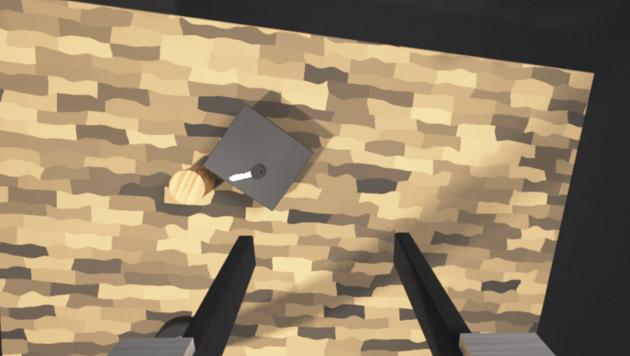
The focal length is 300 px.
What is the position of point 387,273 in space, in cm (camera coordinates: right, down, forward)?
(12.8, 16.8, 51.7)

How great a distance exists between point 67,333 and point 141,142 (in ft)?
1.115

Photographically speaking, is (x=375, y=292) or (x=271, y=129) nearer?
(x=271, y=129)

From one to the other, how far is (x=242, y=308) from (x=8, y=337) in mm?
369

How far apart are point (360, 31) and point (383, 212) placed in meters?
0.808

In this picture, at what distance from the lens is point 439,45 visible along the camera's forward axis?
108.4cm

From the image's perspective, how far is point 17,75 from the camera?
42.5 cm

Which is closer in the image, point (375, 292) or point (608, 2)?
point (375, 292)

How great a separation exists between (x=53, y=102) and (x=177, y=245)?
275mm

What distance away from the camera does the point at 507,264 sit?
21.01 inches

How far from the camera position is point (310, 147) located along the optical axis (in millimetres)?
473

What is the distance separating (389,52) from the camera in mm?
461

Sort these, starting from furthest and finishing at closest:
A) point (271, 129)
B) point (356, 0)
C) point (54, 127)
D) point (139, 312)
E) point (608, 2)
1. point (608, 2)
2. point (356, 0)
3. point (139, 312)
4. point (54, 127)
5. point (271, 129)

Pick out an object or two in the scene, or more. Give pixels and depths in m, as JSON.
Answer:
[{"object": "cylinder", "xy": [191, 184], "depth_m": 0.412}, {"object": "key", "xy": [253, 173], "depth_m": 0.400}, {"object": "box", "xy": [261, 149], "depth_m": 0.400}]

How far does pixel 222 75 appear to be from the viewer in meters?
0.446

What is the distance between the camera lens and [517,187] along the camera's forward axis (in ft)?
1.681

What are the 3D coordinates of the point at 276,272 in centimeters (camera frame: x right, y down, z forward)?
(-6.5, 16.0, 50.0)

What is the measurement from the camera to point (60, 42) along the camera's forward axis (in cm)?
42.3
